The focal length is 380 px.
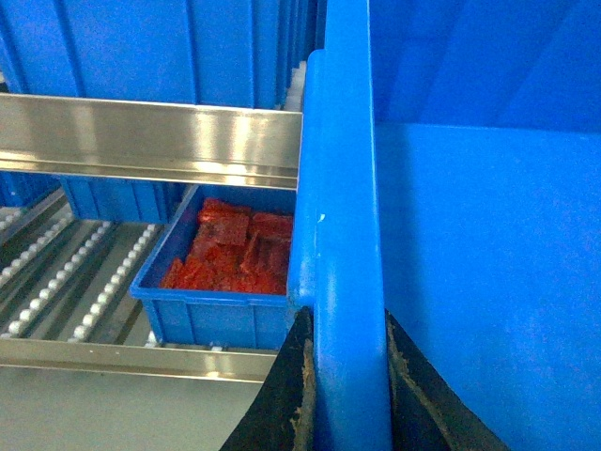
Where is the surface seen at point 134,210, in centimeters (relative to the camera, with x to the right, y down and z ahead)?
(-50.4, -6.7, 110.8)

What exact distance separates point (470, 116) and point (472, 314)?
158mm

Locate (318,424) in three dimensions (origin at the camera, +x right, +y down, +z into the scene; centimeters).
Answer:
(0.2, 3.6, 7.2)

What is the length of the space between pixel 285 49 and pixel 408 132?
0.653ft

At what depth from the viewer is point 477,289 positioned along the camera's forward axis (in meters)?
0.25

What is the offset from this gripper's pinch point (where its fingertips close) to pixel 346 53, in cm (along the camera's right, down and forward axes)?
(0.4, -8.2, 2.5)

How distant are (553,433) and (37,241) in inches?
49.62

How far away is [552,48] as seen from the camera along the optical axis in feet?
0.78

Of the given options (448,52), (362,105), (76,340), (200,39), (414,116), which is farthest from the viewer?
(76,340)

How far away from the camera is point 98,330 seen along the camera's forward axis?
0.93 meters

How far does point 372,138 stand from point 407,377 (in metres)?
0.06

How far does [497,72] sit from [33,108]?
47.4cm

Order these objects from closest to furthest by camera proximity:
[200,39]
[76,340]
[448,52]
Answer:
[448,52]
[200,39]
[76,340]

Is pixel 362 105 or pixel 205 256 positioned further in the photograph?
pixel 205 256

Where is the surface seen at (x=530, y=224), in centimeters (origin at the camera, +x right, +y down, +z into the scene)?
(16.3, -0.7, 28.0)

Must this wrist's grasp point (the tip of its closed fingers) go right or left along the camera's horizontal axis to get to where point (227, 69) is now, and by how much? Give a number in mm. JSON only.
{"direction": "left", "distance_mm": 95}

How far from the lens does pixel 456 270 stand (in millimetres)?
261

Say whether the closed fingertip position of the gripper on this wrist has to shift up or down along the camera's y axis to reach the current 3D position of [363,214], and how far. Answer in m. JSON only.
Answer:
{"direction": "up", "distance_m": 0.027}

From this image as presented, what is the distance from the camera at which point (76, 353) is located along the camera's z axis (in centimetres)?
87.6

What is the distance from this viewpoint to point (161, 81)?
16.73 inches

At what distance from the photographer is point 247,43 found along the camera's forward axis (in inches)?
15.31

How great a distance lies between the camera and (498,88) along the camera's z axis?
0.28 metres

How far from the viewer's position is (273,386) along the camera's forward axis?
71 mm

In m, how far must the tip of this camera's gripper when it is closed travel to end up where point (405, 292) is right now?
0.16

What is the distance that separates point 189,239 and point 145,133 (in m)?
0.64

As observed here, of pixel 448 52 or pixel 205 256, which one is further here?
pixel 205 256

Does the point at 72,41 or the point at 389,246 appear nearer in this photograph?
the point at 389,246
